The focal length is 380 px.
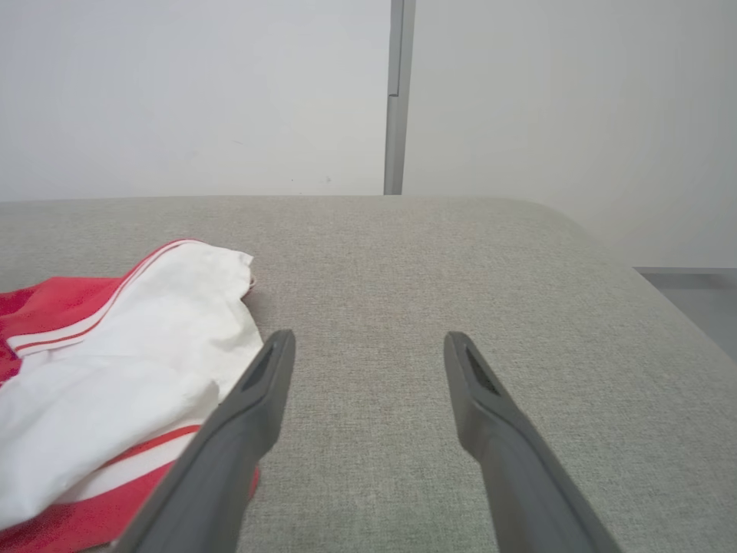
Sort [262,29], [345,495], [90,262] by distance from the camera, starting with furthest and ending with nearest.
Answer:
1. [262,29]
2. [90,262]
3. [345,495]

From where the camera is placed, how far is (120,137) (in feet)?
1.976

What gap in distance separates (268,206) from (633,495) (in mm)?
384

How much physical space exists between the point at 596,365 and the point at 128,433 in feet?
0.857

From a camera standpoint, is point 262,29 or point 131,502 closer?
point 131,502

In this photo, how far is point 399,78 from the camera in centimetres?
59.8

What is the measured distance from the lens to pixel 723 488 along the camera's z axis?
0.179 metres

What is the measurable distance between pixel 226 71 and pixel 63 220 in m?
0.325

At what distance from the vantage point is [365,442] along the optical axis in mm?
196

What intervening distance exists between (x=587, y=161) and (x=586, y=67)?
16.4 cm

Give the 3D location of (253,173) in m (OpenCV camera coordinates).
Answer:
(-0.200, -0.178, 0.653)

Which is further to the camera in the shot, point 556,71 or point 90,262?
point 556,71

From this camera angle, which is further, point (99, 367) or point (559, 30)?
point (559, 30)

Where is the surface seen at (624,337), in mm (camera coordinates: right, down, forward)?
(182, 44, 268)

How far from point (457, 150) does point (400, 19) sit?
0.750ft

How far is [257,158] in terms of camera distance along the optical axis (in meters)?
0.638

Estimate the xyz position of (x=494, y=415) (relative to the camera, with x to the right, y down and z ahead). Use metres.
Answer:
(0.026, 0.029, 0.079)

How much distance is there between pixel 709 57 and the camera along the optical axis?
59.4cm

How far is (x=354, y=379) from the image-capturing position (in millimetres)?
225

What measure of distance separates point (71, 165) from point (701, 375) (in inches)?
33.59

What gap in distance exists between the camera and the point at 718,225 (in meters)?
0.781

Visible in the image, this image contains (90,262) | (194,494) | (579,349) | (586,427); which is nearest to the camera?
(194,494)

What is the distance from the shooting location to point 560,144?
675 millimetres
